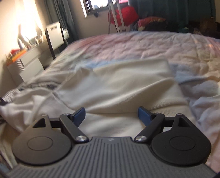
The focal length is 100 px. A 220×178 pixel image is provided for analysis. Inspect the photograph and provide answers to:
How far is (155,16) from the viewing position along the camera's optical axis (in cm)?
114.7

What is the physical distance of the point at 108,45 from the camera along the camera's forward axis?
1.607ft

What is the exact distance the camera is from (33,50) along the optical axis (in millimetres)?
975

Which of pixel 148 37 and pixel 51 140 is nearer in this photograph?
pixel 51 140

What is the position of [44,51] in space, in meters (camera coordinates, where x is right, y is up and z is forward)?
(-0.959, 0.491, 1.148)

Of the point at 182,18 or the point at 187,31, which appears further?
the point at 182,18

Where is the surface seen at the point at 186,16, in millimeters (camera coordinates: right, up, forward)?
(1128, 1060, 952)

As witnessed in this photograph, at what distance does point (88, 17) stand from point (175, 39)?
1683mm

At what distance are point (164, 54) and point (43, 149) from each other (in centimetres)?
40.1

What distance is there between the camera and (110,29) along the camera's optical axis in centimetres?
157.5

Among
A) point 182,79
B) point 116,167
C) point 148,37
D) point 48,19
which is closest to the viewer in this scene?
point 116,167

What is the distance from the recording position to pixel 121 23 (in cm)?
114.2

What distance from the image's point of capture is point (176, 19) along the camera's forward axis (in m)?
1.05

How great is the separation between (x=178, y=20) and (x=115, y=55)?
147.9 cm

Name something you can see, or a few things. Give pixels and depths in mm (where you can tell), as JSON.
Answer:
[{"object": "pale clothing", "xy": [121, 88]}, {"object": "window", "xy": [96, 5]}, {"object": "bed", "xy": [165, 45], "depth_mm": 381}]

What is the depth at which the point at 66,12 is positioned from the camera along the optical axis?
142.1 cm

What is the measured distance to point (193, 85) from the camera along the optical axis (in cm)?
19.4

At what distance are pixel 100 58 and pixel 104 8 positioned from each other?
60.16 inches
